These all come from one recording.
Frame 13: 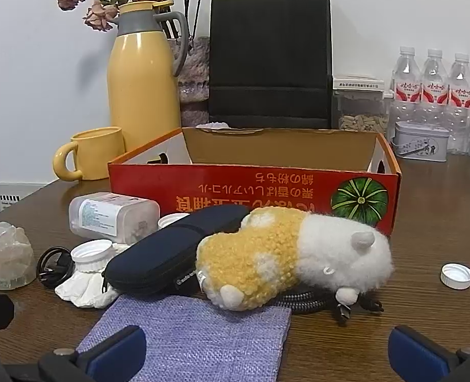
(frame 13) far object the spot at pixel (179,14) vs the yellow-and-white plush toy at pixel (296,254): spot at pixel (179,14)
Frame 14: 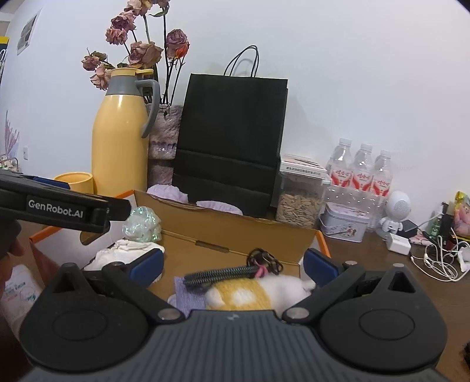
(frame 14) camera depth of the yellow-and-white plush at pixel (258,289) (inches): 8
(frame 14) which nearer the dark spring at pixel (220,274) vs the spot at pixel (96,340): spot at pixel (96,340)
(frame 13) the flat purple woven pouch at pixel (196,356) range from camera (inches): 8
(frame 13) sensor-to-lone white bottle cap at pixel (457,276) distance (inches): 11
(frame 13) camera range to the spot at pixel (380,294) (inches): 11
